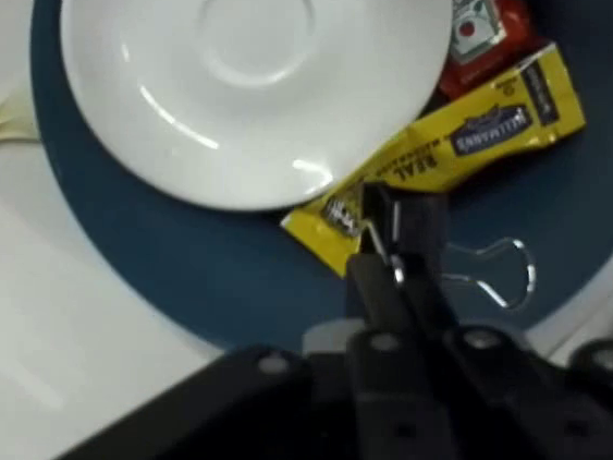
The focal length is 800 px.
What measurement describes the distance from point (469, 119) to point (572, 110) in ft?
0.10

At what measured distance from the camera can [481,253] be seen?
10.12 inches

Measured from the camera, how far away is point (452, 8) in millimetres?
245

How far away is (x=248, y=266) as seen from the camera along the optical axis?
271mm

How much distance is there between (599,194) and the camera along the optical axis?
0.741ft

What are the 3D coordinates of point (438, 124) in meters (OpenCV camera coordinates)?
(0.041, -0.033, 0.255)

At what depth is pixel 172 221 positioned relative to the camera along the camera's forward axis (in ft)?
0.87

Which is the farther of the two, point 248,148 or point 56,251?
point 56,251

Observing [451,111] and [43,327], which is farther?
[43,327]

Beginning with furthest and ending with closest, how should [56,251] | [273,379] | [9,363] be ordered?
[9,363]
[56,251]
[273,379]

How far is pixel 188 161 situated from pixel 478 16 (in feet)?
0.33

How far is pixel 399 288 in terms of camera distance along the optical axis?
0.15m

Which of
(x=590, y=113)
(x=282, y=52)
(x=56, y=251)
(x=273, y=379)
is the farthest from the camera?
(x=56, y=251)

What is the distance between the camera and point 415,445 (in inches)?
3.78

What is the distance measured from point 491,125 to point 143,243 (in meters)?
0.12

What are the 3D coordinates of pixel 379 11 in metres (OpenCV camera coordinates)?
(0.023, -0.069, 0.251)

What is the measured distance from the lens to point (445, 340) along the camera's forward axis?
13.2 centimetres

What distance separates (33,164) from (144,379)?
0.10 meters

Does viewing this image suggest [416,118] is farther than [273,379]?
Yes

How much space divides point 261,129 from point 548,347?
5.22 inches

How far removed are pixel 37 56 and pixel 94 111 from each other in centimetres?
2.4

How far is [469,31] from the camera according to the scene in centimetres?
24.9

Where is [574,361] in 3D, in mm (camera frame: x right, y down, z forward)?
(41, 20, 129)
